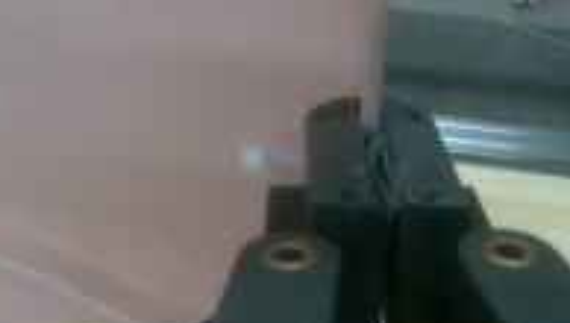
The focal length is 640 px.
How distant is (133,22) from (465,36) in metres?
1.36

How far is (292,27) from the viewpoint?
0.504 ft

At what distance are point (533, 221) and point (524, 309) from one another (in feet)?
1.06

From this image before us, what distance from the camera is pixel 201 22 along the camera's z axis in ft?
0.54

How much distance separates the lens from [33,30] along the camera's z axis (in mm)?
178

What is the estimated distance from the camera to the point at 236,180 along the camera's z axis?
17.4 centimetres

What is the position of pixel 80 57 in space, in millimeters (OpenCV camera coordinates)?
(-57, -29, 177)

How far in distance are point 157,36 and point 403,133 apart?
0.308 ft

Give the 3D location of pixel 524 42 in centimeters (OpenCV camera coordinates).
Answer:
(54.0, -26.9, 140.3)

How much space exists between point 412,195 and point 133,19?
113 mm

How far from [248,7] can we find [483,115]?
1.17 meters

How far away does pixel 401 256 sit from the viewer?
0.08 meters

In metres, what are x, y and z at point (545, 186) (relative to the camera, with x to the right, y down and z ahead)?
(0.156, 0.015, 0.380)

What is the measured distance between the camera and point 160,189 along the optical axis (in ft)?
0.61

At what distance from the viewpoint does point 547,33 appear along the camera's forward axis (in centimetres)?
141.9

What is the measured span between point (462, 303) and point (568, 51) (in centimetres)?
146.3

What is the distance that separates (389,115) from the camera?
0.11 meters

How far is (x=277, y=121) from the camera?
0.17 meters

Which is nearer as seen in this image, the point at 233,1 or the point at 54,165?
the point at 233,1
